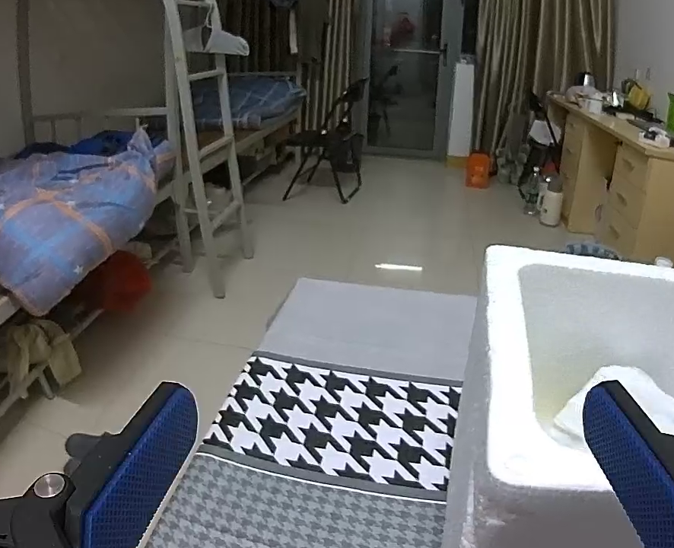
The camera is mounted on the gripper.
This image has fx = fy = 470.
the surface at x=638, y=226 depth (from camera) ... 1608 millimetres
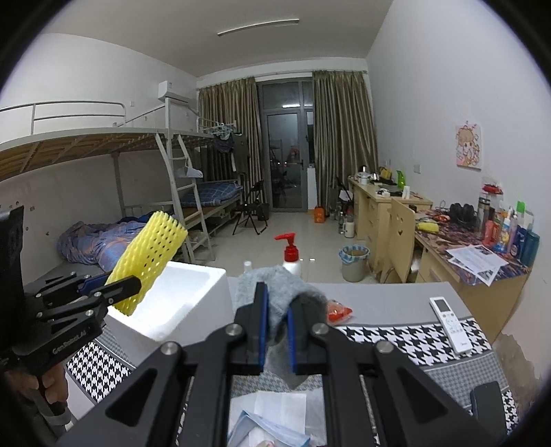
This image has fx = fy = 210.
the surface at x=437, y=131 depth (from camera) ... 1233 millimetres
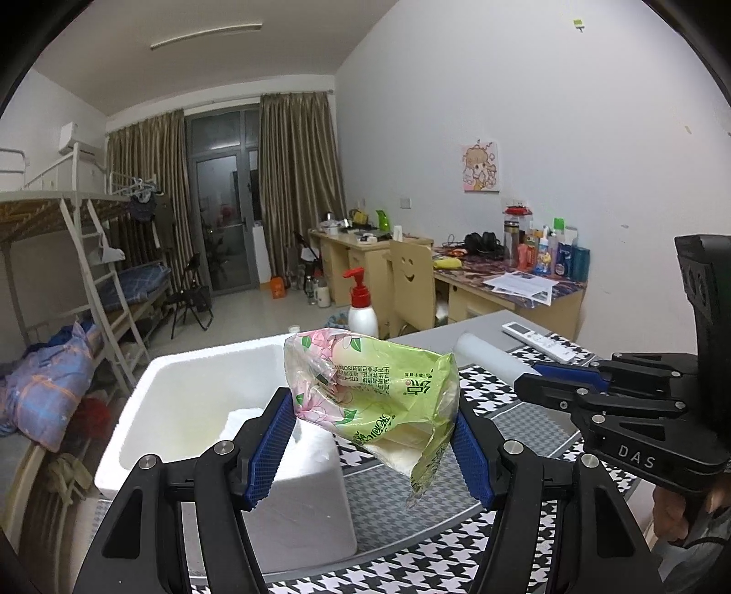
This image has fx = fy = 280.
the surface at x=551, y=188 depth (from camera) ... 1022 millimetres
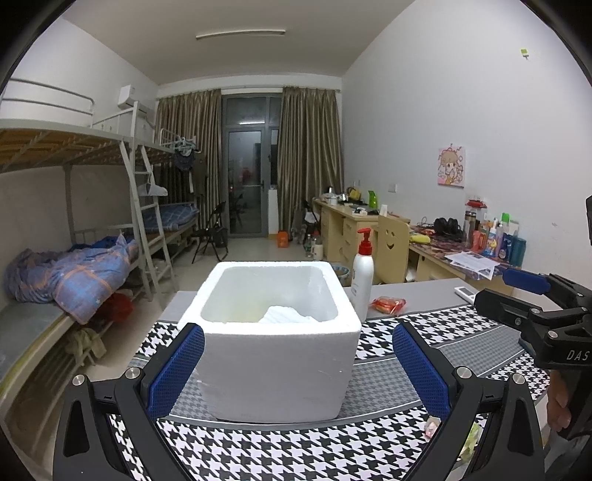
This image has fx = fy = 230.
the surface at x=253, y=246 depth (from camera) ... 3556 millimetres
